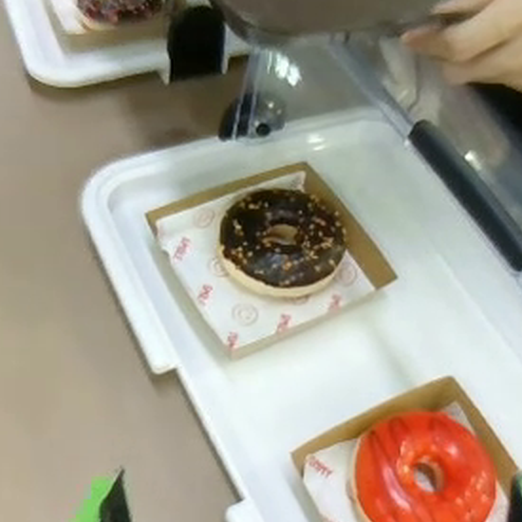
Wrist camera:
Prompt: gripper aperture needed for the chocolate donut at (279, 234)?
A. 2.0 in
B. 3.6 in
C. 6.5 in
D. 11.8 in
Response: B.

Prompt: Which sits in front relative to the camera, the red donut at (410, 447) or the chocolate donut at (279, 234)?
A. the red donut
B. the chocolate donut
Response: A.

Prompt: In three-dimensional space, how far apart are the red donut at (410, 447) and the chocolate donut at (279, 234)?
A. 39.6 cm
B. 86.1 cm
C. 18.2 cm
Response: C.

